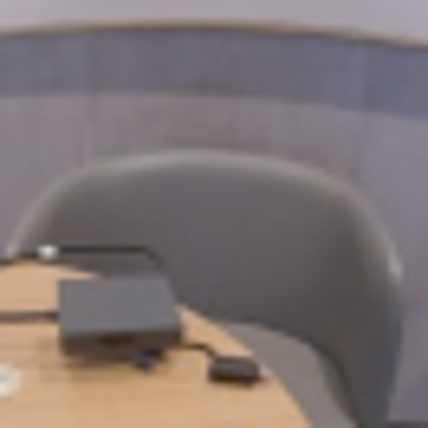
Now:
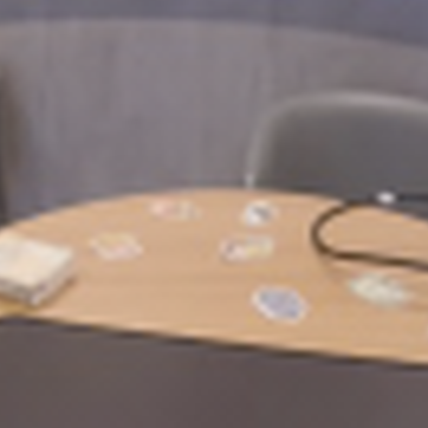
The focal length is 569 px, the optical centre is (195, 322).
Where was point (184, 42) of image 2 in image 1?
[11, 118]
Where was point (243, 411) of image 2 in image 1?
out of view
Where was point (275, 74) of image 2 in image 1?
[97, 143]
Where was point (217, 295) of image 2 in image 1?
out of view
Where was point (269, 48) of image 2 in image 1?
[89, 117]
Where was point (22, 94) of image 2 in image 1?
out of view
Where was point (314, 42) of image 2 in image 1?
[132, 105]
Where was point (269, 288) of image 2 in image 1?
out of view
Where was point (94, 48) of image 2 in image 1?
out of view
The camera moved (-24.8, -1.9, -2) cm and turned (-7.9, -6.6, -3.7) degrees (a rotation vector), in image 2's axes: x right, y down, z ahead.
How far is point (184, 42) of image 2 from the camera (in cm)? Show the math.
Match in image 1: (11, 118)
Lens distortion: too large to triangulate
Depth ≈ 128.6 cm
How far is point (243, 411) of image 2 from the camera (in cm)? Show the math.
Match in image 1: out of view, so can't triangulate
Depth ≈ 26.9 cm
